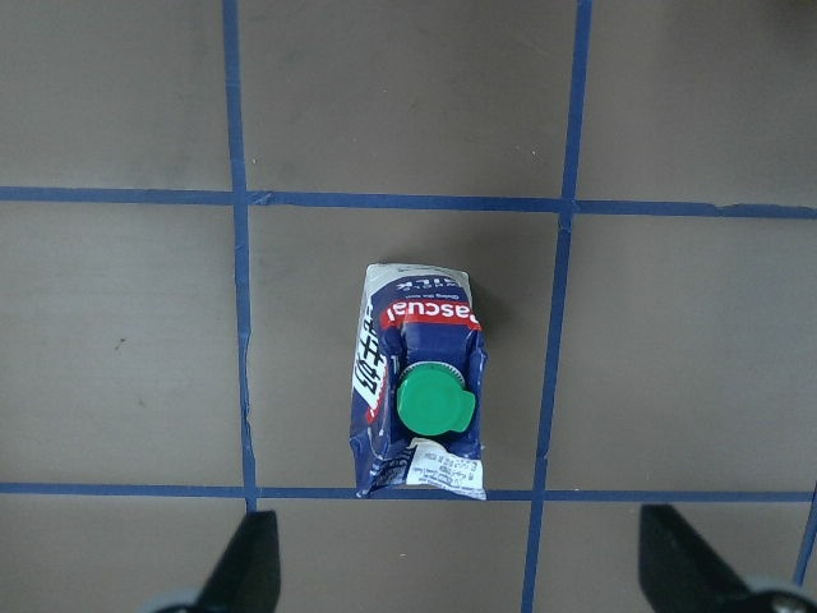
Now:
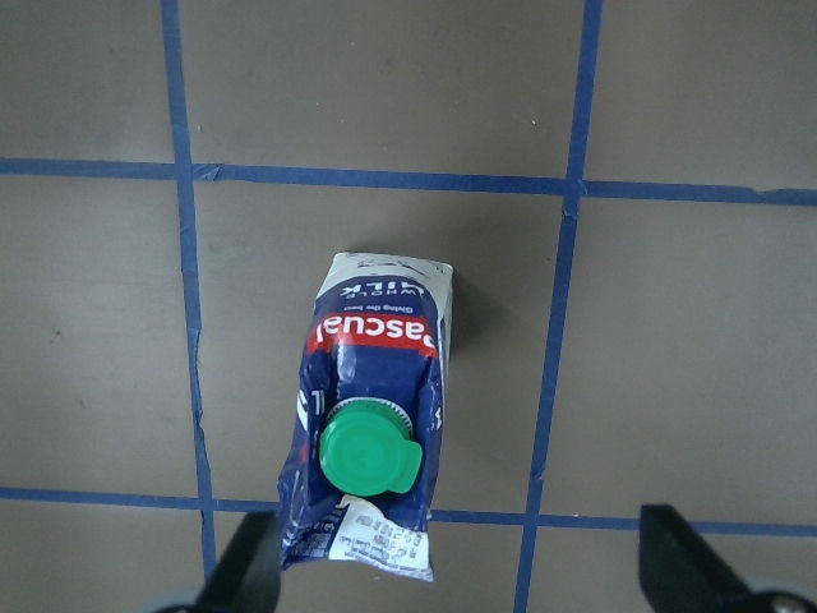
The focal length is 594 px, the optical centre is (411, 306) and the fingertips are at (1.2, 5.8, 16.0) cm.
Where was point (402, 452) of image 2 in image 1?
[460, 400]
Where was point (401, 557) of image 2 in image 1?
[462, 480]
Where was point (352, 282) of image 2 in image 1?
[403, 280]
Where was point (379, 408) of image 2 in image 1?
[441, 367]
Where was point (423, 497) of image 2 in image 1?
[477, 434]
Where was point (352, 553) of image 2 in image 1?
[425, 478]
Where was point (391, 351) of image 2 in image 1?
[446, 327]
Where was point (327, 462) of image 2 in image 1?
[403, 410]
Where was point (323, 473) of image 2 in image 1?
[400, 418]
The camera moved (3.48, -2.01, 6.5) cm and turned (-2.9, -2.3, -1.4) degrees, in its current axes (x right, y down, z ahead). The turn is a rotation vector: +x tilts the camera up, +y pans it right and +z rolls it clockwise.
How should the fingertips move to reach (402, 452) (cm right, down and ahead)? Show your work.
In image 1: (460, 400)
Lens distortion: small
Corrected for the turn = (460, 400) rotated by (2.9, 2.3, 1.4) degrees = (482, 371)
Parallax in y = 371 − 452 = -81 px
Pixels from centre = 371 − 306 = 65 px
Depth = (focal length × move down − pixels from centre × move ahead) / parallax = (594 × (-2.01) − 65 × 6.5) / (-81) = (-1193.94 − 422.5) / (-81) = -1616.44 / (-81) = 20.0 cm
Right of the camera = (x − centre x) × depth / focal length = (402 − 411) × 20.0 / 594 = -0.3 cm
Down from the camera = (y − centre y) × depth / focal length = (452 − 306) × 20.0 / 594 = 4.9 cm
Offset = (right, down, depth) − fingertips = (-0.3, 4.9, 20.0) − (1.2, 5.8, 16.0) = (-1.5, -0.9, 4.0) cm
Between the fingers? no
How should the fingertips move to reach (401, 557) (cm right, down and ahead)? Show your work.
In image 1: (462, 480)
Lens distortion: small
Corrected for the turn = (462, 480) rotated by (2.9, 2.3, 1.4) degrees = (481, 450)
Parallax in y = 450 − 557 = -107 px
Pixels from centre = 450 − 306 = 144 px
Depth = (focal length × move down − pixels from centre × move ahead) / parallax = (594 × (-2.01) − 144 × 6.5) / (-107) = (-1193.94 − 936) / (-107) = -2129.94 / (-107) = 19.9 cm
Right of the camera = (x − centre x) × depth / focal length = (401 − 411) × 19.9 / 594 = -0.3 cm
Down from the camera = (y − centre y) × depth / focal length = (557 − 306) × 19.9 / 594 = 8.4 cm
Offset = (right, down, depth) − fingertips = (-0.3, 8.4, 19.9) − (1.2, 5.8, 16.0) = (-1.5, 2.6, 3.9) cm
Between the fingers? no
